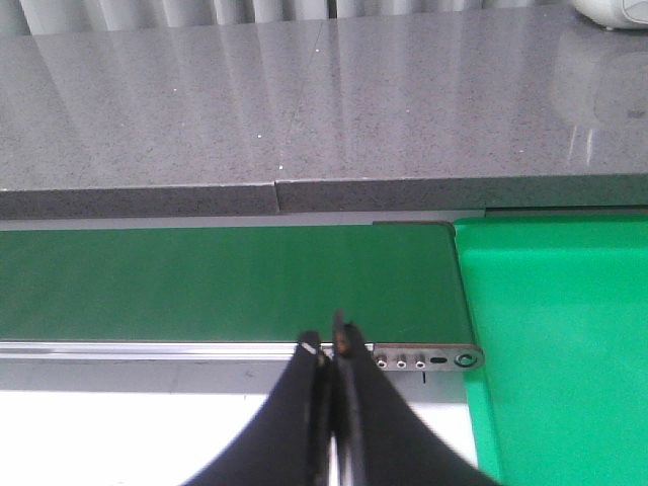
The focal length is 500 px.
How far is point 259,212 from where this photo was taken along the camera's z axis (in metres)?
0.548

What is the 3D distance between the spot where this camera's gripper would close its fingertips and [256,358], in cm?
28.9

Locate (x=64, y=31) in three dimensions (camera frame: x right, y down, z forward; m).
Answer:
(-0.566, -0.440, 1.109)

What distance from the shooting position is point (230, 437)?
405mm

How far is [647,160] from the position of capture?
1.651 feet

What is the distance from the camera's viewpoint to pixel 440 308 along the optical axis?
1.316 feet

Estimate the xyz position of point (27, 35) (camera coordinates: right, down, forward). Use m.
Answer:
(-0.645, -0.430, 1.106)

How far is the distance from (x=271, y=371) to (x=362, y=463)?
0.400 metres

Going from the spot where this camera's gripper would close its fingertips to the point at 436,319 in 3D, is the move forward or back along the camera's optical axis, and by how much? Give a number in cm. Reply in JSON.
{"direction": "forward", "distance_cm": 27.6}

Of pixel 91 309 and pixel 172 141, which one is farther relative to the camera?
pixel 172 141

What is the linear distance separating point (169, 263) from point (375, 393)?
1.366ft

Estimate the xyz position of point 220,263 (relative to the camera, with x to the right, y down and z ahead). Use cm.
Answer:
(-9.4, 3.0, 46.6)

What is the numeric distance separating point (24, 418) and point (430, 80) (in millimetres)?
629

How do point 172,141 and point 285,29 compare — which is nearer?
point 172,141

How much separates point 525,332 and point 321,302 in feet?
0.642

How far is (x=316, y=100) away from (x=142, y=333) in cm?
41.4

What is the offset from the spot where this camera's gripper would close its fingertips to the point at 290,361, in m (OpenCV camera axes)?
(-0.009, -0.007, -0.020)

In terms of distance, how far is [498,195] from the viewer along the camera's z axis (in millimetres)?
515

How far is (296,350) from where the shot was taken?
0.332 ft

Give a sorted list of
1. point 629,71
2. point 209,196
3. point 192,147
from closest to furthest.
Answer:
point 209,196, point 192,147, point 629,71

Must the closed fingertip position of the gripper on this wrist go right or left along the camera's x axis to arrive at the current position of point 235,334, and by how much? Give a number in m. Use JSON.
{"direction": "left", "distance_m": 0.071}

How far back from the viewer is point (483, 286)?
51.2 centimetres

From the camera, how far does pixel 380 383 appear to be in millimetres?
87

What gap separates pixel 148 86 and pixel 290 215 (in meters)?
0.397

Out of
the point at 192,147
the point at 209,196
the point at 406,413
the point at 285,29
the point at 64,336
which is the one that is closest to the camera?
the point at 406,413

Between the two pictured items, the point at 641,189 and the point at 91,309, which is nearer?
the point at 91,309

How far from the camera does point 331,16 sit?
1.044m
